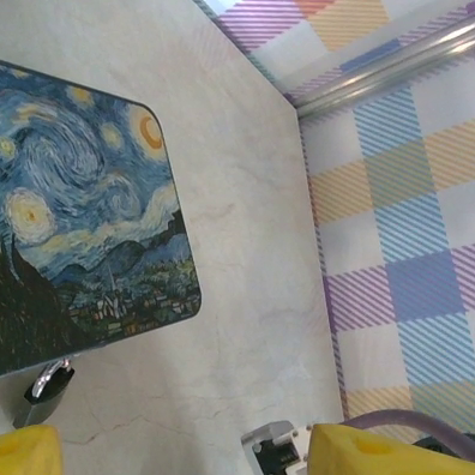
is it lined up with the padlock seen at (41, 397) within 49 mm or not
No
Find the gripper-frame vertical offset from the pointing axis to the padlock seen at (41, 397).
You'd move 8.4 cm down.
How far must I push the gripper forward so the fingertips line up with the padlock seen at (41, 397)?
About 11.3 cm along the axis.
